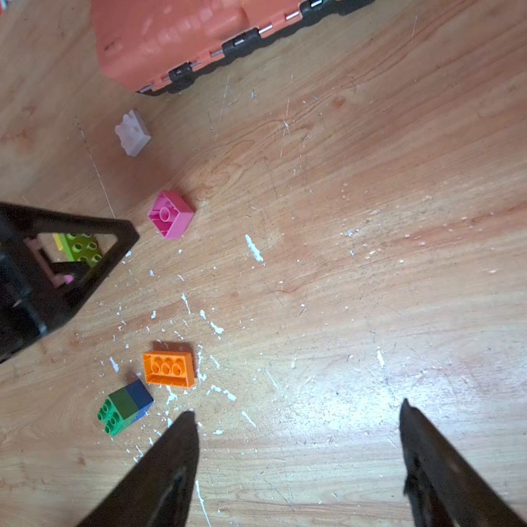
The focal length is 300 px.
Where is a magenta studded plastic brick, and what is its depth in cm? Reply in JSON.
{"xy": [172, 214], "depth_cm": 28.6}
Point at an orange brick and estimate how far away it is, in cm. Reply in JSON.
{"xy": [169, 366], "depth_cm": 31.8}
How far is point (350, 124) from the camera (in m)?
0.229
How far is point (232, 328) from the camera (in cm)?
29.3
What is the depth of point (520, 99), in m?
0.184
